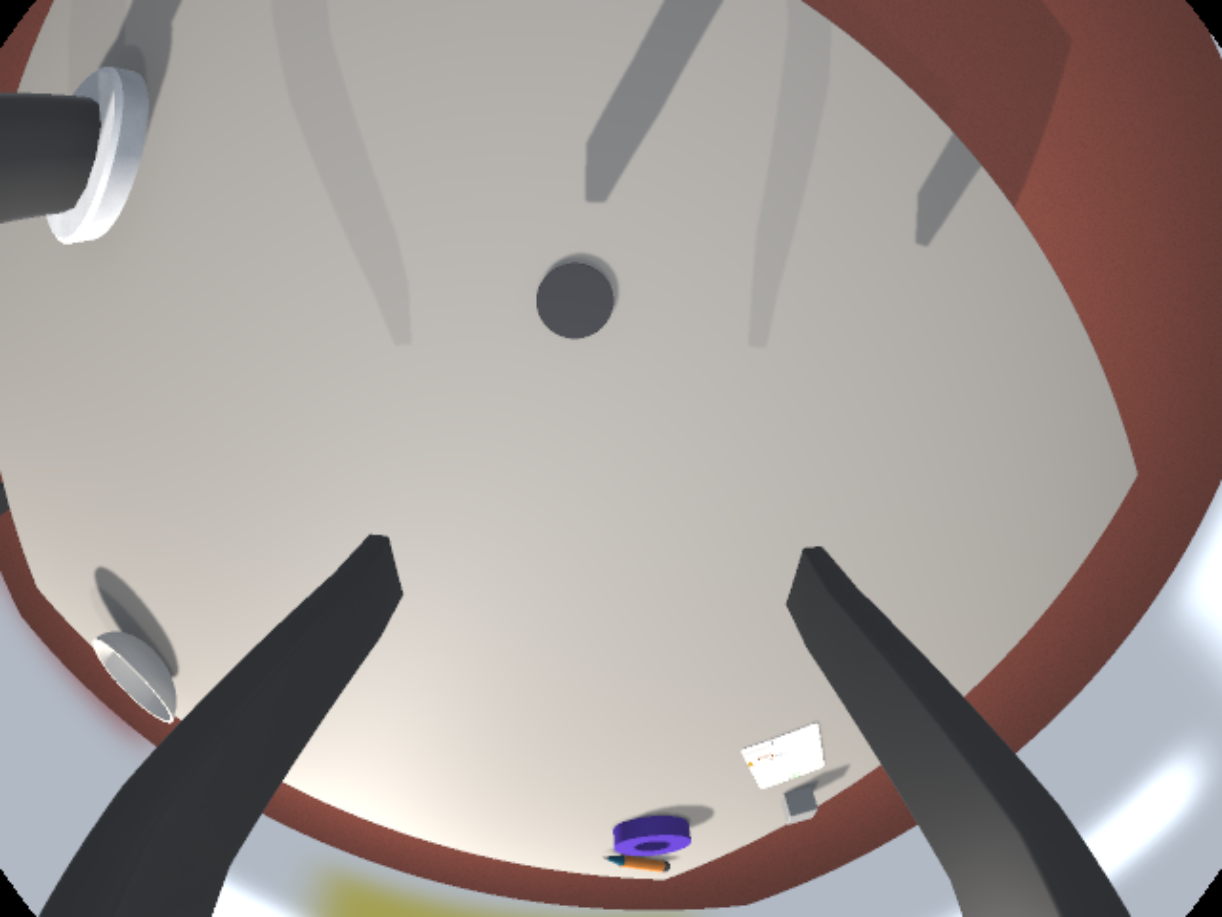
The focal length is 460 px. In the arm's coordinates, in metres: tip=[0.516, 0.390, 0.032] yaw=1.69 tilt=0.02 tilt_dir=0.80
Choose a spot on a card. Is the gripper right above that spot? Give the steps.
Card: at (785, 755)
Going straight down, the gripper lands at: (595, 469)
Offset right in the picture: about 0.137 m
Offset up in the picture: about -0.224 m
Picture right, in the arm's axes = (cos(yaw), sin(yaw)) = (cos(1.69), sin(1.69)) = (-0.119, 0.993)
Picture up, in the arm's axes = (-sin(yaw), cos(yaw)) = (-0.993, -0.119)
Move = offset right * picture right + offset up * picture up = 0.137 * (-0.119, 0.993) + (-0.224) * (-0.993, -0.119) = (0.206, 0.163) m
Target = tip + move = (0.516, 0.390) + (0.206, 0.163) = (0.722, 0.553) m
Distance to move = sqrt(0.206^2 + 0.163^2) = 0.263 m
Lined up (within 0.02 m)? 0.263 >= 0.02, so no
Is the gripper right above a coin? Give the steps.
Coin: at (575, 300)
Going straight down, the gripper lands at: (595, 469)
Offset right in the picture: about -0.008 m
Offset up in the picture: about 0.059 m
Picture right, in the arm's axes = (cos(yaw), sin(yaw)) = (cos(1.69), sin(1.69)) = (-0.119, 0.993)
Picture up, in the arm's axes = (-sin(yaw), cos(yaw)) = (-0.993, -0.119)
Move = offset right * picture right + offset up * picture up = -0.008 * (-0.119, 0.993) + 0.059 * (-0.993, -0.119) = (-0.058, -0.015) m
Target = tip + move = (0.516, 0.390) + (-0.058, -0.015) = (0.458, 0.375) m
Distance to move = sqrt((-0.058)^2 + (-0.015)^2) = 0.060 m
Lined up (within 0.02 m)? 0.060 >= 0.02, so no
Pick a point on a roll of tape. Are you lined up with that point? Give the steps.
Roll of tape: at (650, 831)
Going straight down, the gripper lands at: (595, 469)
Offset right in the picture: about 0.048 m
Offset up in the picture: about -0.321 m
Picture right, in the arm's axes = (cos(yaw), sin(yaw)) = (cos(1.69), sin(1.69)) = (-0.119, 0.993)
Picture up, in the arm's axes = (-sin(yaw), cos(yaw)) = (-0.993, -0.119)
Move = offset right * picture right + offset up * picture up = 0.048 * (-0.119, 0.993) + (-0.321) * (-0.993, -0.119) = (0.313, 0.086) m
Target = tip + move = (0.516, 0.390) + (0.313, 0.086) = (0.829, 0.476) m
Distance to move = sqrt(0.313^2 + 0.086^2) = 0.325 m
Lined up (within 0.02 m)? 0.325 >= 0.02, so no
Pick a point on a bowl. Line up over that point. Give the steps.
Bowl: at (146, 665)
Going straight down, the gripper lands at: (595, 469)
Offset right in the picture: about -0.356 m
Offset up in the picture: about -0.171 m
Picture right, in the arm's axes = (cos(yaw), sin(yaw)) = (cos(1.69), sin(1.69)) = (-0.119, 0.993)
Picture up, in the arm's axes = (-sin(yaw), cos(yaw)) = (-0.993, -0.119)
Move = offset right * picture right + offset up * picture up = -0.356 * (-0.119, 0.993) + (-0.171) * (-0.993, -0.119) = (0.212, -0.333) m
Target = tip + move = (0.516, 0.390) + (0.212, -0.333) = (0.728, 0.057) m
Distance to move = sqrt(0.212^2 + (-0.333)^2) = 0.395 m
Already lined up (within 0.02 m)? 0.395 >= 0.02, so no
